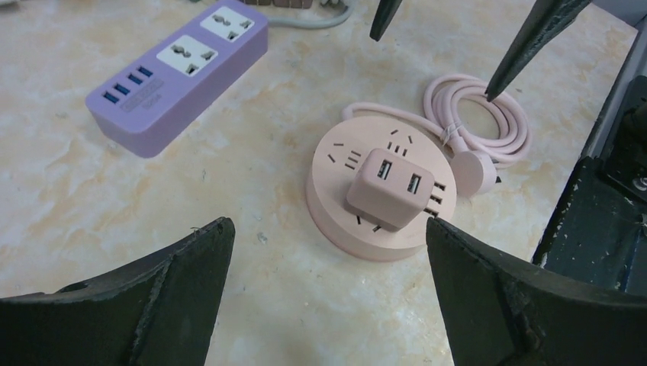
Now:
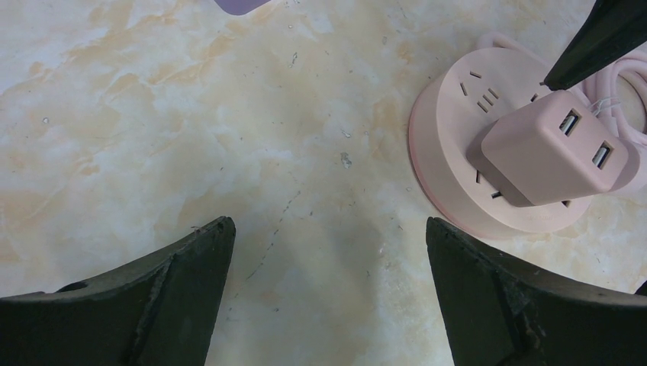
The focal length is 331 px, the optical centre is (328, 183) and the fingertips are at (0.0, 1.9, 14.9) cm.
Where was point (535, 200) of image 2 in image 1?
[398, 224]
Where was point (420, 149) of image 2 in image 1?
[316, 211]
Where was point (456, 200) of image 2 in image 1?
[352, 242]
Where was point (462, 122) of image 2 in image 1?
[336, 182]
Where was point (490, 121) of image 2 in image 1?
[358, 174]
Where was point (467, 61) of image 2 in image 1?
[329, 137]
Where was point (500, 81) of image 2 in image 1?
[358, 143]
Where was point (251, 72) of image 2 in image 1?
[172, 196]
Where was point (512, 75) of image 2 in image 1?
[367, 136]
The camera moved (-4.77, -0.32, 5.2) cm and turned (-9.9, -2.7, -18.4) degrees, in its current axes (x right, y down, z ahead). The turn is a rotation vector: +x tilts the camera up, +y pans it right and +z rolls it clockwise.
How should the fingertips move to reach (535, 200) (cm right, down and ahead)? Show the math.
Match in image 1: (398, 224)
Lens distortion: small
With the camera's turn undone = (398, 224) rotated by (9.9, 2.7, 18.4) degrees = (406, 190)
Parallax in x = 406 - 535 = -129 px
Pixels from centre = 406 - 328 = 78 px
Depth = (focal length * move right - pixels from centre * move ahead) / parallax = (331 * (-4.77) - 78 * 5.2) / (-129) = (-1578.87 - 405.6) / (-129) = -1984.47 / (-129) = 15.4 cm
Right of the camera = (x - centre x) * depth / focal length = (535 - 328) * 15.4 / 331 = 9.6 cm
Down from the camera = (y - centre y) * depth / focal length = (200 - 183) * 15.4 / 331 = 0.8 cm
From the fingertips = (right, down, depth) - fingertips = (9.6, 0.8, 15.4) - (0.0, 1.9, 14.9) = (9.6, -1.1, 0.5) cm
Between the fingers? no
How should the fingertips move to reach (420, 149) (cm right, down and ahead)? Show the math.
Match in image 1: (316, 211)
Lens distortion: small
With the camera's turn undone = (316, 211) rotated by (9.9, 2.7, 18.4) degrees = (332, 152)
Parallax in x = 332 - 420 = -88 px
Pixels from centre = 332 - 328 = 4 px
Depth = (focal length * move right - pixels from centre * move ahead) / parallax = (331 * (-4.77) - 4 * 5.2) / (-88) = (-1578.87 - 20.8) / (-88) = -1599.67 / (-88) = 18.2 cm
Right of the camera = (x - centre x) * depth / focal length = (420 - 328) * 18.2 / 331 = 5.1 cm
Down from the camera = (y - centre y) * depth / focal length = (149 - 183) * 18.2 / 331 = -1.9 cm
From the fingertips = (right, down, depth) - fingertips = (5.1, -1.9, 18.2) - (0.0, 1.9, 14.9) = (5.1, -3.8, 3.3) cm
Between the fingers? no
